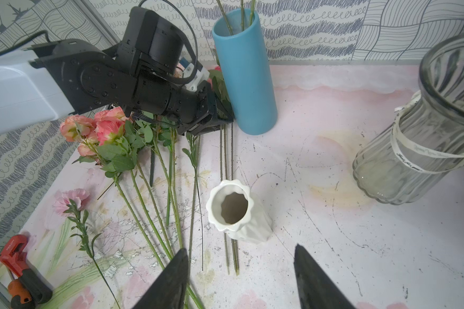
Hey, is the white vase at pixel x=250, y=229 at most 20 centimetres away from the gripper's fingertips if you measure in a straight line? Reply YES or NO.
YES

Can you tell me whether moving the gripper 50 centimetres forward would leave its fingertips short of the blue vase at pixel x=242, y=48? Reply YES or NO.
NO

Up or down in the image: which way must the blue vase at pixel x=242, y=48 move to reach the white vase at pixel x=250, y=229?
down

